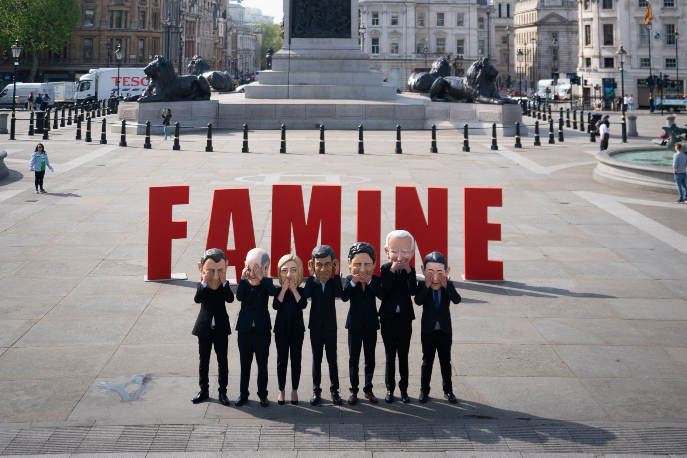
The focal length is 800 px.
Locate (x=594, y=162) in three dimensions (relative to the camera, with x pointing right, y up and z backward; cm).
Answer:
(818, 218, -2624)

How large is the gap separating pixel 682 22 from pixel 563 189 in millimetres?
67267

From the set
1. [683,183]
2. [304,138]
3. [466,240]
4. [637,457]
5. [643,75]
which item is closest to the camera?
[637,457]

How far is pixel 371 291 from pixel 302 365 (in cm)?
149

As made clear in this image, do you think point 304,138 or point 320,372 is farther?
point 304,138

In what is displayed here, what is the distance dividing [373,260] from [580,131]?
114 feet

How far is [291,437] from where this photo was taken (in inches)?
255

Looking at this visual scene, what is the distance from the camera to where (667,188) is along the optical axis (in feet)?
64.1

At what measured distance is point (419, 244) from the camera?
11.4 meters

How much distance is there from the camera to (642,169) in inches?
789

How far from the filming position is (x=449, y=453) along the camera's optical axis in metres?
6.19

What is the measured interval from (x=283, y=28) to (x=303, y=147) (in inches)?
683

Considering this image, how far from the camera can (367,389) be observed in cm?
721

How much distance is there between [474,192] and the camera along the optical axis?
11.2 metres

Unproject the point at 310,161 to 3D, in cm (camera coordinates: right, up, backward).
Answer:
(-102, 205, -2448)

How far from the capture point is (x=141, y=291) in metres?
10.7

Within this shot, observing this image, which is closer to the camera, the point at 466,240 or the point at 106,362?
the point at 106,362

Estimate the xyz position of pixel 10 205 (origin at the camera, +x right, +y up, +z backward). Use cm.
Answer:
(-721, 50, -1729)

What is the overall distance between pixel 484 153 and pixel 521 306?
60.2 ft

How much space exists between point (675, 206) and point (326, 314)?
12.9 m

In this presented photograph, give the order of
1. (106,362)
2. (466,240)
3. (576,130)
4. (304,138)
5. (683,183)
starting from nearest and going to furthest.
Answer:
1. (106,362)
2. (466,240)
3. (683,183)
4. (304,138)
5. (576,130)

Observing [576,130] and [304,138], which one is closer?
[304,138]

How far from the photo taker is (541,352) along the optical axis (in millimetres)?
8449
